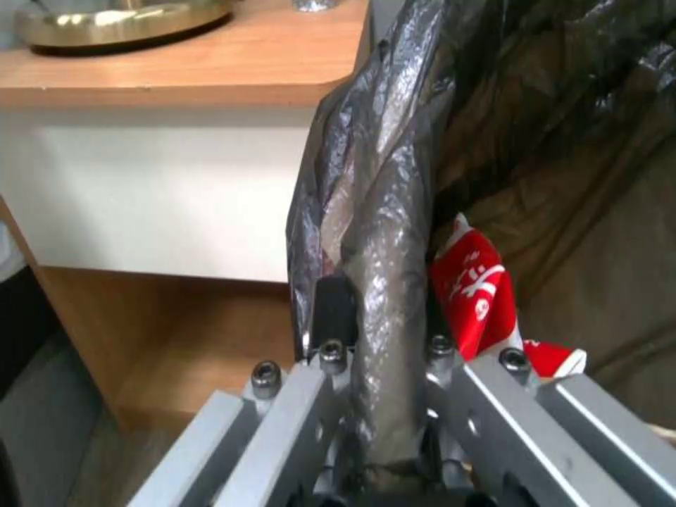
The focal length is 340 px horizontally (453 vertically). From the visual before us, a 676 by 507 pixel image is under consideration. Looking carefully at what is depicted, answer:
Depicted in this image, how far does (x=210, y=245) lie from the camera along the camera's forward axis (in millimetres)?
340

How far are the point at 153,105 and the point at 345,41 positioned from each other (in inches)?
6.39

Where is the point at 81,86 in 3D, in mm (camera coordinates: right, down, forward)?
(-194, -97, 259)

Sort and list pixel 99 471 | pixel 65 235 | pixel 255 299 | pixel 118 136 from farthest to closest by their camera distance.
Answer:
pixel 255 299 → pixel 99 471 → pixel 65 235 → pixel 118 136

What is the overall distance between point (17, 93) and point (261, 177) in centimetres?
19.5

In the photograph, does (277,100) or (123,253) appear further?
(123,253)

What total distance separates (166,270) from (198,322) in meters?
0.270

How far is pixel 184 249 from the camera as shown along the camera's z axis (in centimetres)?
34.9

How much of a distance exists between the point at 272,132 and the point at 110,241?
219mm

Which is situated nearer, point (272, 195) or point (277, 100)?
point (277, 100)

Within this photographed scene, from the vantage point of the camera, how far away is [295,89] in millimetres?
230

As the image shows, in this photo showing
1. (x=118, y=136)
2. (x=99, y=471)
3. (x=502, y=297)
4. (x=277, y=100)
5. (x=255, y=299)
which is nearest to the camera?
(x=502, y=297)

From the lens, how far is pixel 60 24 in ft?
0.996

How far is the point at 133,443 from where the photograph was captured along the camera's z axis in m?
0.540

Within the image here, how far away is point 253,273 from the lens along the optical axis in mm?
359

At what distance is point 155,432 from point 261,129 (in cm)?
46.6

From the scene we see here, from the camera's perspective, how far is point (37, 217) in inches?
13.94

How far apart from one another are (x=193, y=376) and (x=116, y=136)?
1.136ft

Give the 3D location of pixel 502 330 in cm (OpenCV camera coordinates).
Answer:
(8.7, 2.9, 17.9)

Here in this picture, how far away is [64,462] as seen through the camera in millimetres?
462

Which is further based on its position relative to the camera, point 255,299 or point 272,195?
point 255,299

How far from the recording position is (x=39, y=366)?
0.421 metres

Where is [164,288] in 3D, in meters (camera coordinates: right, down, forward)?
(-0.312, 0.043, 0.621)
